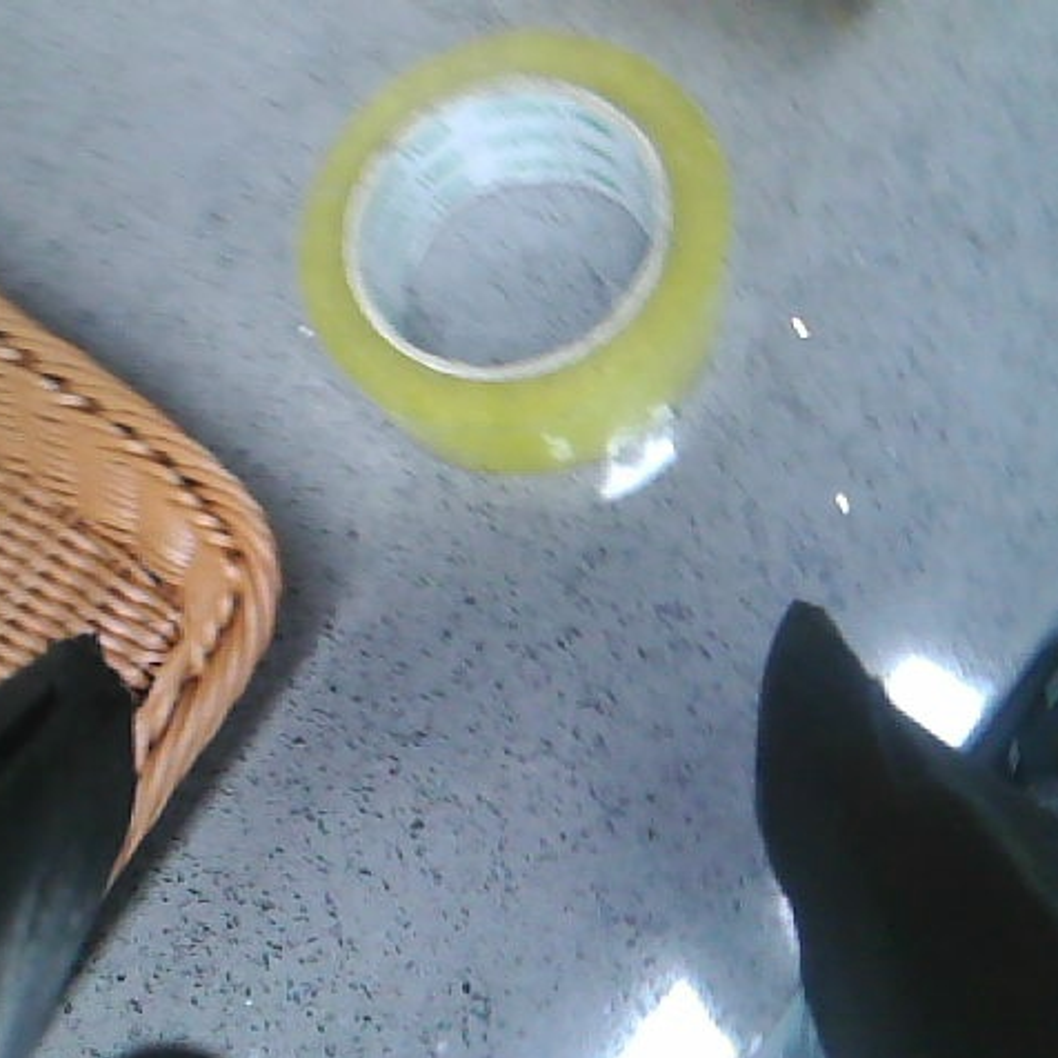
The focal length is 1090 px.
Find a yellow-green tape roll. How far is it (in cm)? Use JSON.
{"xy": [521, 110], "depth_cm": 29.2}
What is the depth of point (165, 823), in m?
0.305
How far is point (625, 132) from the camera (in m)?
0.274
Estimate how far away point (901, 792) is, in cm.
9.0
